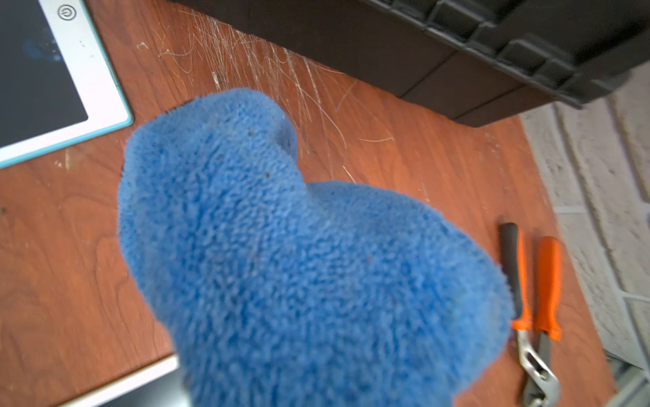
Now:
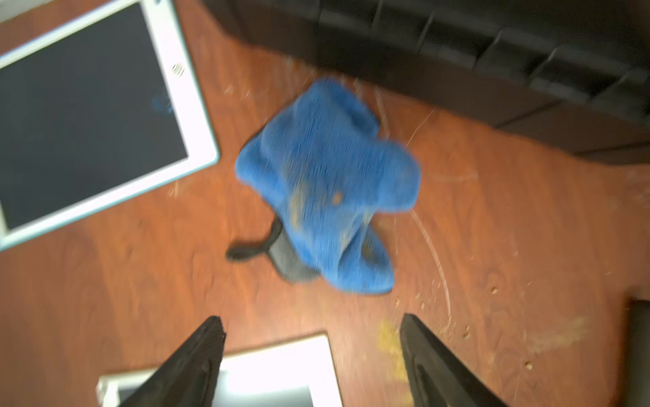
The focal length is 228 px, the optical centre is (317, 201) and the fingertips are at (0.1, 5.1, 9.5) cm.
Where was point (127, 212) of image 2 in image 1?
out of view
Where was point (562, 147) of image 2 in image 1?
[446, 114]
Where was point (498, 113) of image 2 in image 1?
[406, 78]
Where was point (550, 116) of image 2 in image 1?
[442, 76]
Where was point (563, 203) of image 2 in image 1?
[453, 158]
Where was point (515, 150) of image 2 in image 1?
[417, 116]
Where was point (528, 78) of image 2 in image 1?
[425, 23]
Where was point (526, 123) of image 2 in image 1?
[424, 86]
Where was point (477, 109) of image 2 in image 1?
[388, 77]
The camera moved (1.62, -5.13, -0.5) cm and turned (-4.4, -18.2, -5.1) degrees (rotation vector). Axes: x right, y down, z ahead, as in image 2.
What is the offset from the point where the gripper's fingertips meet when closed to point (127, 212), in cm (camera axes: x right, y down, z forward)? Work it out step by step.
In image 1: out of view, so can't triangulate
Depth by eye ≈ 24.4 cm
Right of the camera = (x − centre x) × depth / focal length = (127 − 317) × 24.4 / 228 = -20.3 cm
Down from the camera = (y − centre y) × depth / focal length = (212 − 201) × 24.4 / 228 = 1.2 cm
Offset = (right, down, depth) − fingertips = (-20.3, 1.2, 24.4) − (0.1, 5.1, 9.5) = (-20.4, -3.9, 14.9) cm
Between the fingers? no
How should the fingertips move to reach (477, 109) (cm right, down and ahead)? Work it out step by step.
In image 1: (388, 77)
Lens distortion: small
Without the rotation = (388, 77) rotated by (4.4, 18.2, 5.1) degrees = (502, 39)
Disparity in y = 39 − 109 = -70 px
Pixels from centre = 39 − 201 = -162 px
Depth = (focal length × move down − pixels from centre × move ahead) / disparity = (228 × (-5.13) − (-162) × (-0.5)) / (-70) = (-1169.64 − 81) / (-70) = -1250.64 / (-70) = 17.9 cm
Right of the camera ≈ 12.6 cm
Down from the camera ≈ -6.7 cm
Offset = (right, down, depth) − fingertips = (12.6, -6.7, 17.9) − (0.1, 5.1, 9.5) = (12.5, -11.8, 8.4) cm
Between the fingers? no
